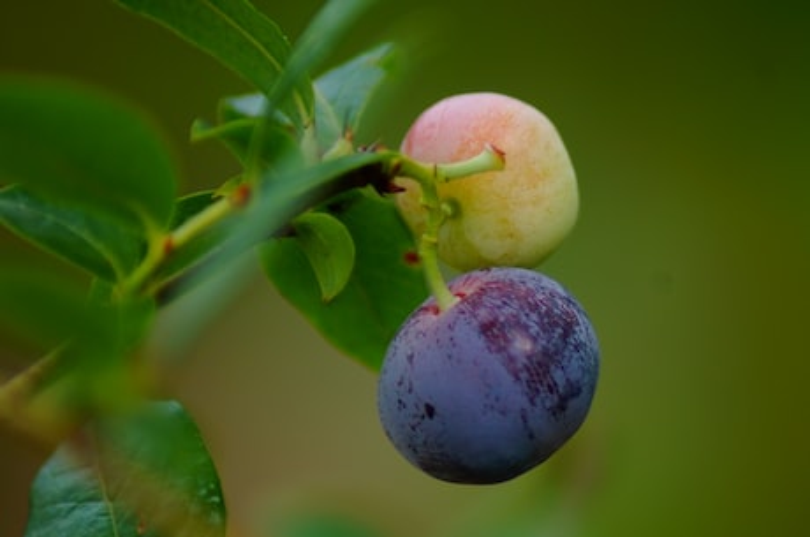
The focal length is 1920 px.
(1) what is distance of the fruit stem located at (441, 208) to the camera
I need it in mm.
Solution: about 127 mm
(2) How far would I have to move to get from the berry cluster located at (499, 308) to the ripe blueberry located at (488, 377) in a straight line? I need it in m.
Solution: about 0.005 m
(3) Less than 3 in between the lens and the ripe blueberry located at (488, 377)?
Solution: no
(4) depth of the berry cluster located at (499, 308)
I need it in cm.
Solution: about 12.4 cm
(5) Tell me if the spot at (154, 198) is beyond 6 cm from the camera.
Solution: yes
